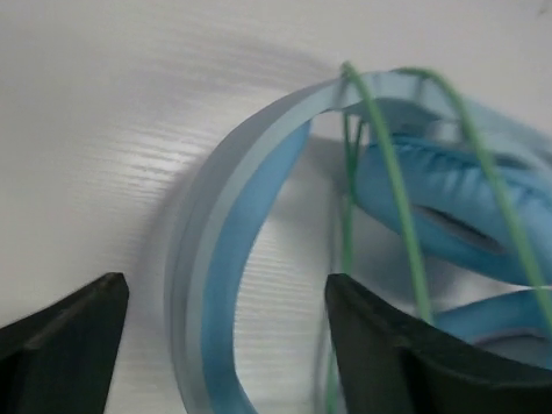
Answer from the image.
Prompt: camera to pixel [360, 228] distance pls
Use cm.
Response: approximately 25.6 cm

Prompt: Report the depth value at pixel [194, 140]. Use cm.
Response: approximately 22.2 cm

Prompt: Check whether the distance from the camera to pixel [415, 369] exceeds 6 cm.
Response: yes

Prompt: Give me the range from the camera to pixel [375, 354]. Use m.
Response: approximately 0.101 m

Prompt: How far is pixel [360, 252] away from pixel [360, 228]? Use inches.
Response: approximately 0.5 in

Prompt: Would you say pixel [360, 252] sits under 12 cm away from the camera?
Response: no

